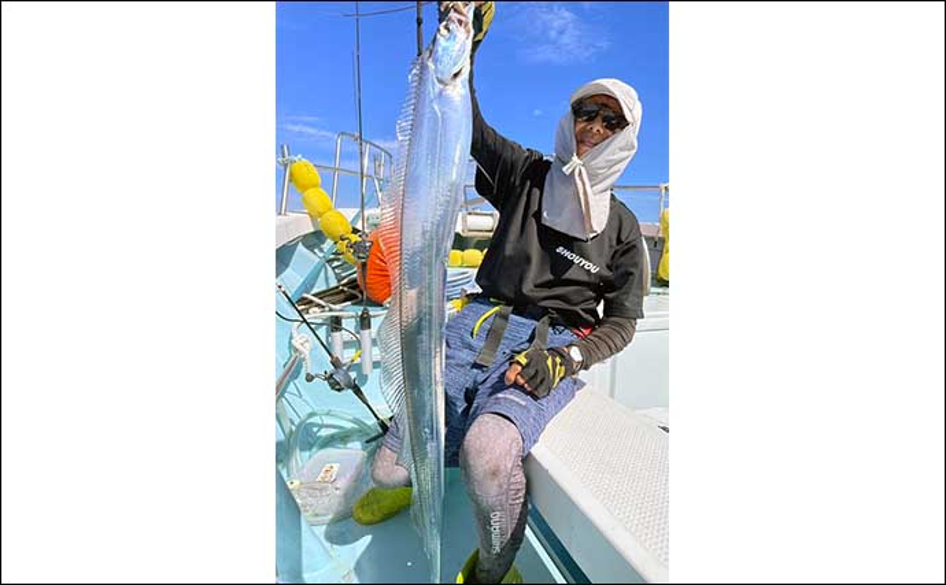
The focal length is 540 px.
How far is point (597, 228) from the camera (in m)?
1.437
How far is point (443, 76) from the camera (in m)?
0.897
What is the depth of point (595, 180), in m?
1.402
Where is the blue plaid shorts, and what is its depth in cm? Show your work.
Position in the image: (490, 380)
Endpoints: (392, 450), (555, 325)
Size in pixels = √((555 − 392)² + (450 − 325)²) = 205 px
True size ≈ 53.3 cm
Distance from the camera = focal length × true size / size in pixels = 540 × 53.3 / 205 = 140.4 cm
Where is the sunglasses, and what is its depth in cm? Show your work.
Position in the image: (594, 111)
Endpoints: (572, 106), (627, 123)
Size in pixels = √((627 − 572)² + (123 − 106)²) = 58 px
True size ≈ 14.9 cm
Distance from the camera = focal length × true size / size in pixels = 540 × 14.9 / 58 = 138.7 cm
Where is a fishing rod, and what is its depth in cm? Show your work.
Position in the image: (339, 366)
Endpoints: (276, 284), (384, 432)
Size in pixels = √((384 − 276)² + (432 − 284)²) = 183 px
True size ≈ 51.8 cm
Distance from the camera = focal length × true size / size in pixels = 540 × 51.8 / 183 = 152.9 cm
